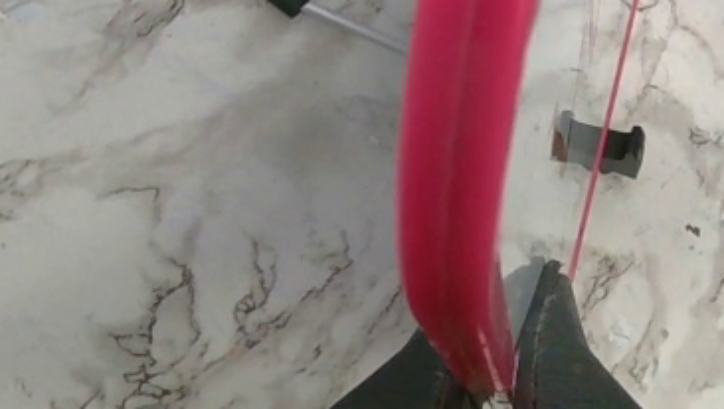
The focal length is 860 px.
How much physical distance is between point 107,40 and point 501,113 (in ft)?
0.799

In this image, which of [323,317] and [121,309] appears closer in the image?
[121,309]

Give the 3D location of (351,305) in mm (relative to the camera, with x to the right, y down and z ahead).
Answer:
(-3, 35, 310)

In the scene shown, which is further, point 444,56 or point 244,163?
point 244,163

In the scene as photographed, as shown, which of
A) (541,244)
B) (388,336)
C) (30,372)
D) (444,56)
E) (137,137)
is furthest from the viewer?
(541,244)

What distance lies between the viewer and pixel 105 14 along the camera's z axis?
0.293 meters

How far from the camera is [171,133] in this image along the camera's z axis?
0.969ft

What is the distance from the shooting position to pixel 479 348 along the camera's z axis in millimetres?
87

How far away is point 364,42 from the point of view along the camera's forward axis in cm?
32.9

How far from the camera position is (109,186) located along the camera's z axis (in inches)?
11.24

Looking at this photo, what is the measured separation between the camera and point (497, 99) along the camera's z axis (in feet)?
0.228

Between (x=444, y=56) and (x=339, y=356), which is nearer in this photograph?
(x=444, y=56)

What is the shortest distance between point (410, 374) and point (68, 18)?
227 mm

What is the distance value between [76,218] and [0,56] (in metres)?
0.052

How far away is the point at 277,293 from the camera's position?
0.986ft

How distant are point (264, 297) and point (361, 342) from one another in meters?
0.038

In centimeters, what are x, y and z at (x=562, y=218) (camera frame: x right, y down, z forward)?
(8.4, 0.6, 35.4)

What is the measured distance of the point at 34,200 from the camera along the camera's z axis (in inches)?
10.90

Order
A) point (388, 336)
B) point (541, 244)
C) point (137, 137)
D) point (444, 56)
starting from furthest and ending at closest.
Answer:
point (541, 244) > point (388, 336) > point (137, 137) > point (444, 56)

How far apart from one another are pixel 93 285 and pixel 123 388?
0.032 meters

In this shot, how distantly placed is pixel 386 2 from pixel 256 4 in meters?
0.051

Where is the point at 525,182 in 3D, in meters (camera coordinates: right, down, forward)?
(0.067, -0.009, 0.349)

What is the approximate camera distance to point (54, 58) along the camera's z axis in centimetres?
28.5
